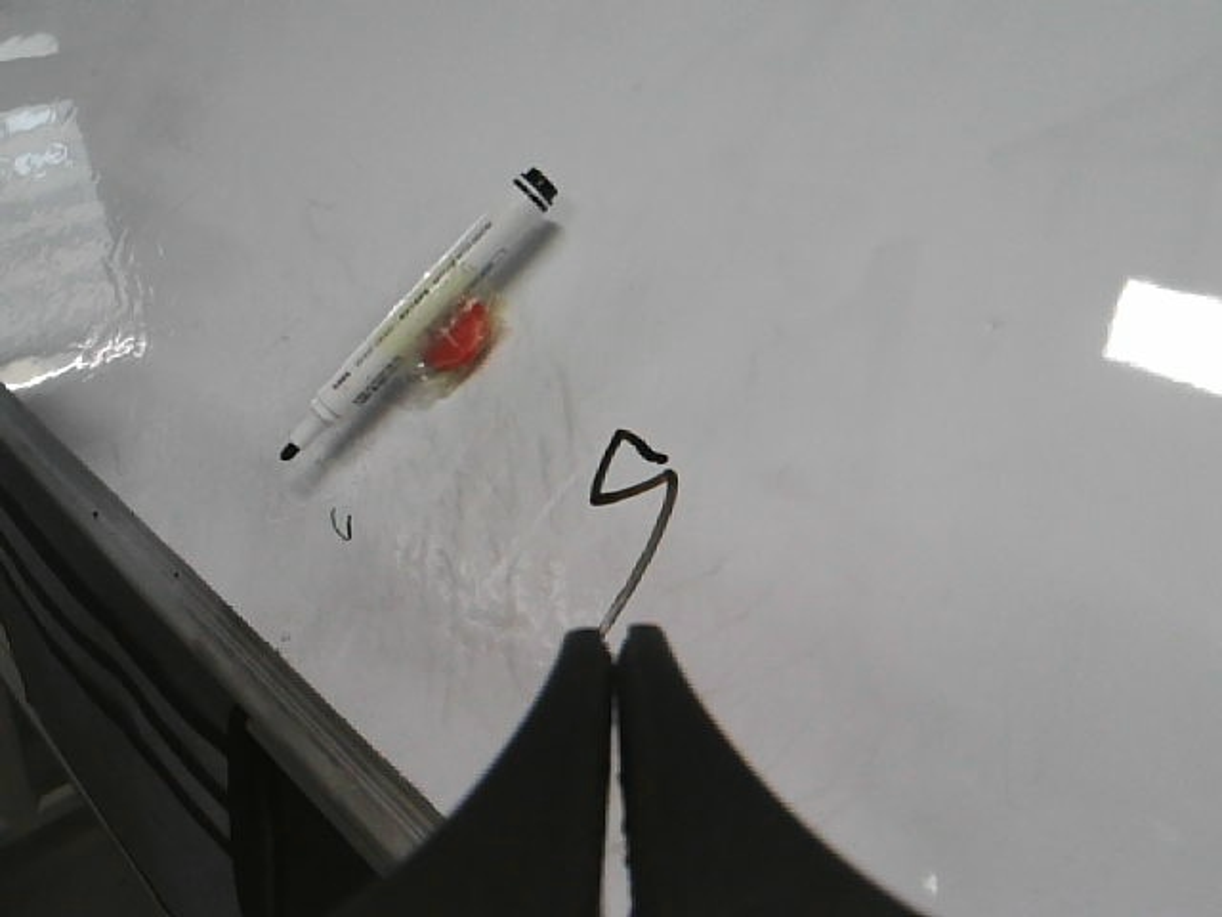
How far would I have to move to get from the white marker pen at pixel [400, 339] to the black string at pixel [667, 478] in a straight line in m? 0.115 meters.
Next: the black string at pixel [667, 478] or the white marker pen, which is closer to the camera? The black string.
